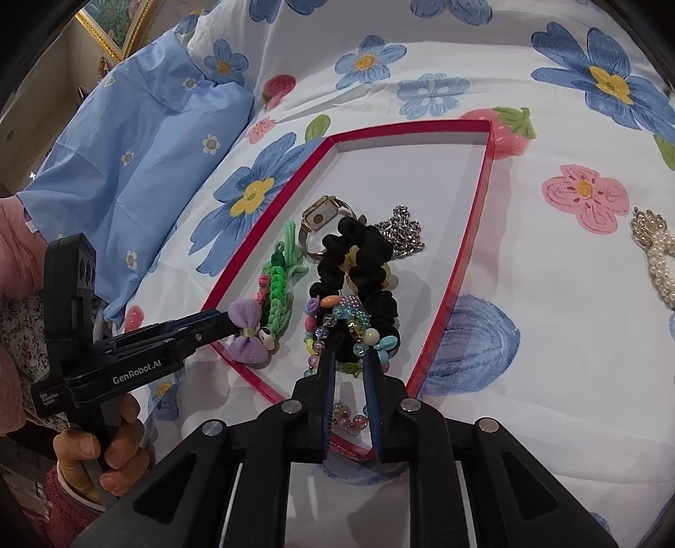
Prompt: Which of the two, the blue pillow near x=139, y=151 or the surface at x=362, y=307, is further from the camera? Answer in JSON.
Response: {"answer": "blue pillow near x=139, y=151"}

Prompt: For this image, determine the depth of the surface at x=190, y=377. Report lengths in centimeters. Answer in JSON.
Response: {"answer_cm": 19.3}

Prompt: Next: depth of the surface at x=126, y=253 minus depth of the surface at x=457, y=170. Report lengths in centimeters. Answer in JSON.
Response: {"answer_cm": 21.5}

